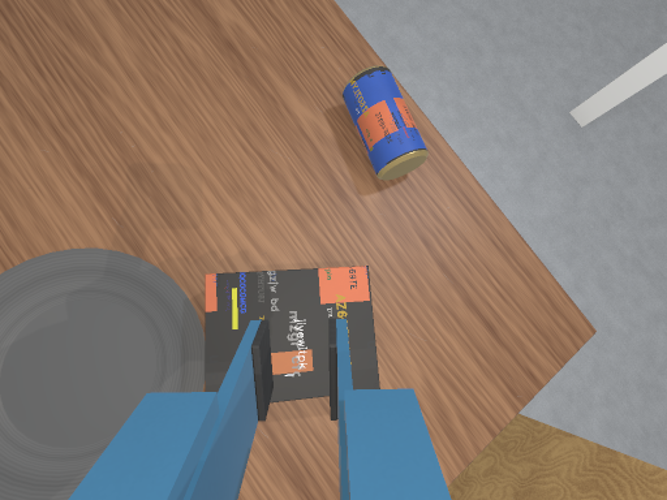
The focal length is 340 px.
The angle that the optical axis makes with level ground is 75 degrees.
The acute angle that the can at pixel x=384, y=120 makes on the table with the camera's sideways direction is 68 degrees.
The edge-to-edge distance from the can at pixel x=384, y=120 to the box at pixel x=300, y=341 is 11.9 cm.
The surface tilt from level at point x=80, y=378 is 0 degrees.
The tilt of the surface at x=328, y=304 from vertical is 90 degrees.
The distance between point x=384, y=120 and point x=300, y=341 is 26.0 cm.
